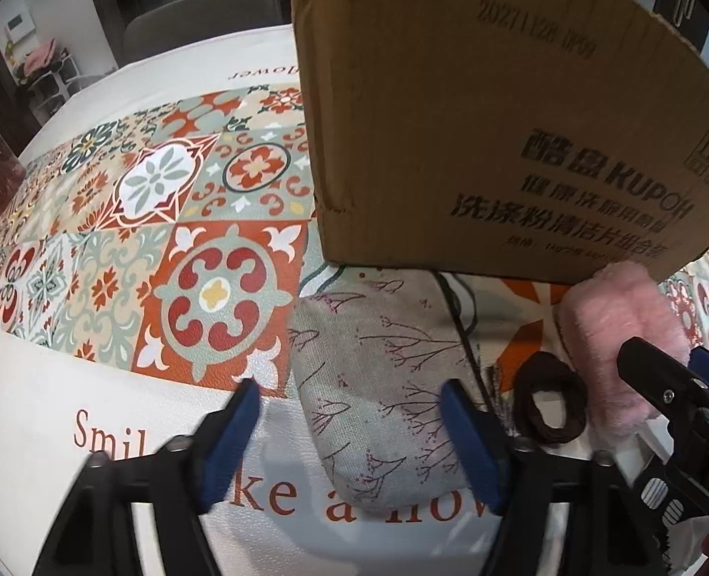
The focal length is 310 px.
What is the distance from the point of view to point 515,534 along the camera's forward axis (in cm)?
4.0

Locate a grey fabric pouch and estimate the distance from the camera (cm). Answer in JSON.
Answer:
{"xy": [378, 364], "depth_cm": 12.2}

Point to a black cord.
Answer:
(463, 324)

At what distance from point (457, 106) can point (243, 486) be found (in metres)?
0.166

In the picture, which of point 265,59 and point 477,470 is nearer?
point 477,470

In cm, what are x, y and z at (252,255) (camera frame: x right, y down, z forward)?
(-5.7, -1.9, 16.6)

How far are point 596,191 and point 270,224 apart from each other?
0.168 meters

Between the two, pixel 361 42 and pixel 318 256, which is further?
pixel 318 256

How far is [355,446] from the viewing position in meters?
0.096

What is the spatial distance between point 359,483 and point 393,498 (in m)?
0.016

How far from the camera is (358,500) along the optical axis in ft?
0.293

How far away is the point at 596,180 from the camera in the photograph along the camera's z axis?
0.081 m

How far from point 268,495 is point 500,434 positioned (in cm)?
10.3

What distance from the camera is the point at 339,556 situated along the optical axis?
0.322 ft

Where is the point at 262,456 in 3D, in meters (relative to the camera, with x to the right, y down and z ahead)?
(-0.042, 0.076, 0.120)

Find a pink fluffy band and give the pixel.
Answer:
(618, 334)

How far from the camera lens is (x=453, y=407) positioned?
0.096 meters

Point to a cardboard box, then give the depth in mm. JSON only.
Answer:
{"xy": [478, 114], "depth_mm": 71}

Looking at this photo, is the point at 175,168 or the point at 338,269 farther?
the point at 175,168

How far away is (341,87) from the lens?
0.068 metres

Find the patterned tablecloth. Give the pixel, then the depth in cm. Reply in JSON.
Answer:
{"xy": [153, 214], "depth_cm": 18.4}

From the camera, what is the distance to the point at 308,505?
11.0cm
